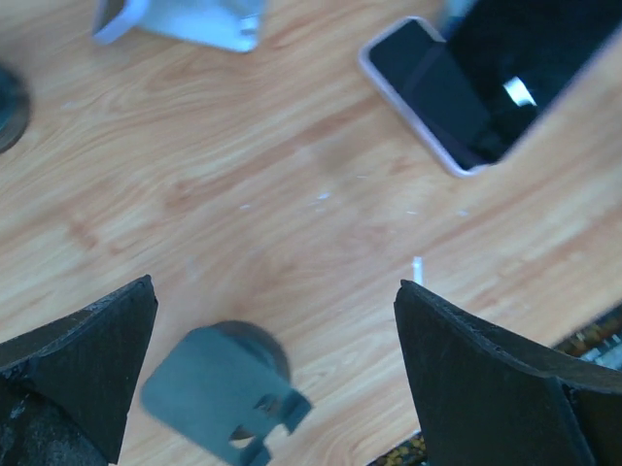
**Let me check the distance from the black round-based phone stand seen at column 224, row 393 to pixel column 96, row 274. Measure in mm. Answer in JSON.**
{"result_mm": 158}

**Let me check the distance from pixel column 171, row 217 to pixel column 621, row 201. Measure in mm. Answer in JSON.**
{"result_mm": 410}

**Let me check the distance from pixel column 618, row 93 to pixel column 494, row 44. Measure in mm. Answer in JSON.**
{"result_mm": 148}

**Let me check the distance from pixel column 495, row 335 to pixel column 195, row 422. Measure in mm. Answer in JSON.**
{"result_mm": 228}

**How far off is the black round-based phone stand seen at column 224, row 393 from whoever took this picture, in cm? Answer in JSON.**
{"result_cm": 27}

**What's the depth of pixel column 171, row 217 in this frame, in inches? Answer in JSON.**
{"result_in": 14}

